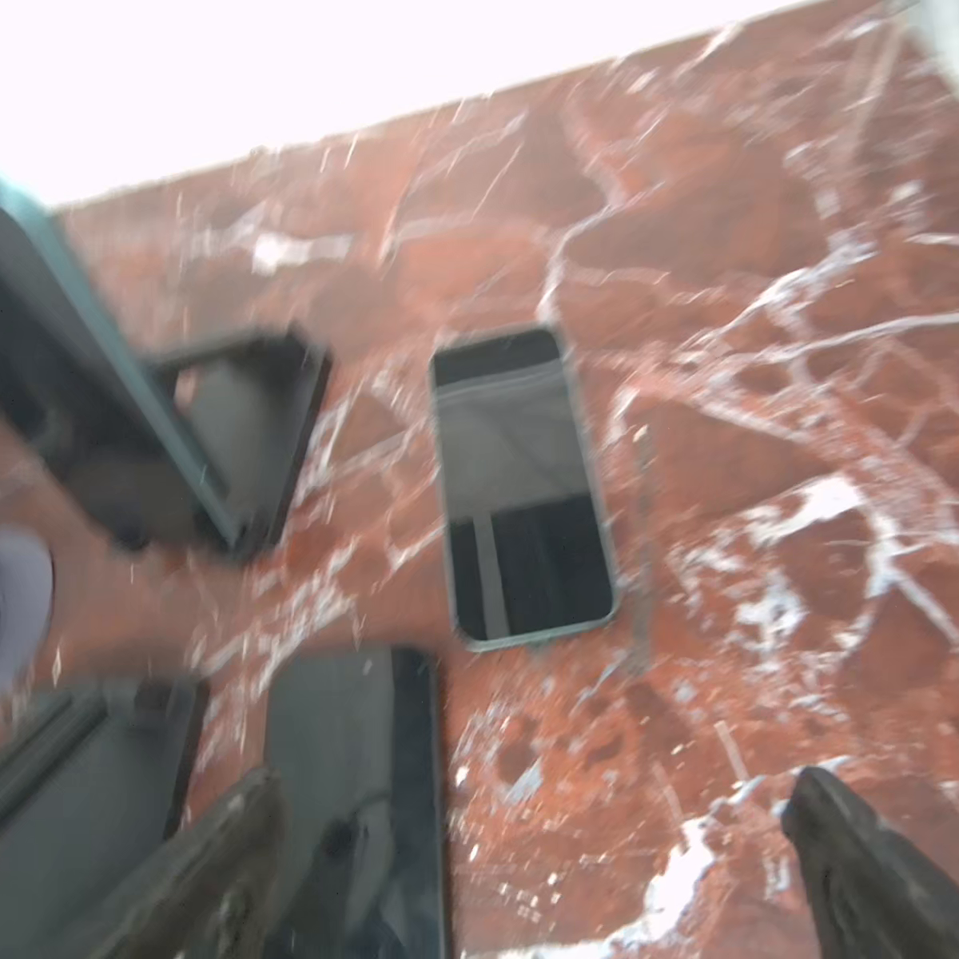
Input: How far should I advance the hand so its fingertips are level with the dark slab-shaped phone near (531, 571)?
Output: 5.2 in
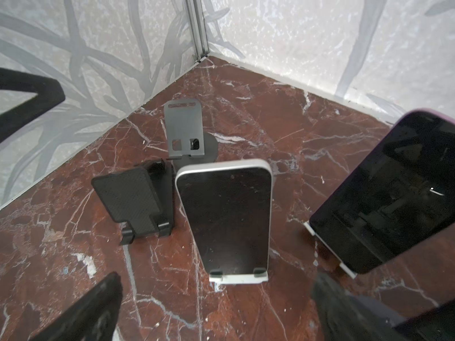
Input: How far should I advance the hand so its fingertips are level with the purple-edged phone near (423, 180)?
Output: 2.5 in
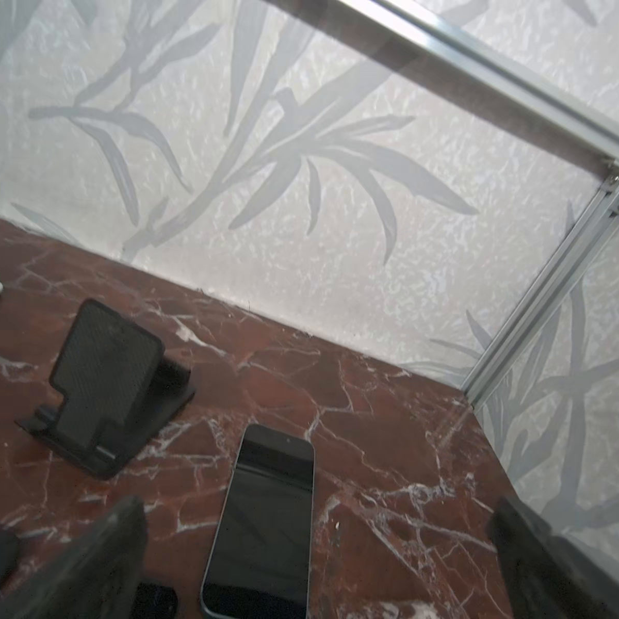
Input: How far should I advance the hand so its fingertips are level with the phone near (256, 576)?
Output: 2.9 in
